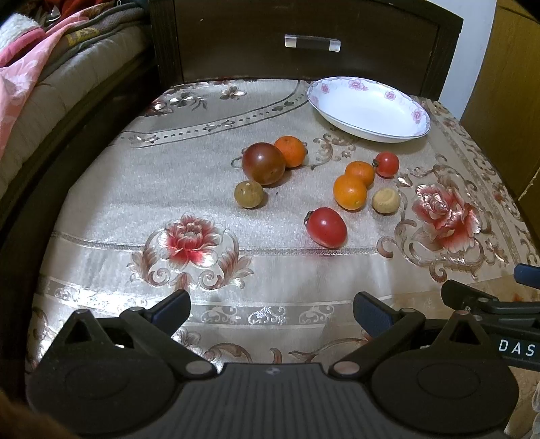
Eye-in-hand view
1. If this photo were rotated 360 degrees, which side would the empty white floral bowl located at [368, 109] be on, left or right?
Right.
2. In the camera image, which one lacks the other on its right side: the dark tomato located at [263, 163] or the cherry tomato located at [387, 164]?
The cherry tomato.
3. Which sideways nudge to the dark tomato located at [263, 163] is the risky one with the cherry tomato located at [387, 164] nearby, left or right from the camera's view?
Right.
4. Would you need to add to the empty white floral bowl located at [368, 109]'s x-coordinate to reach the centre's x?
No.
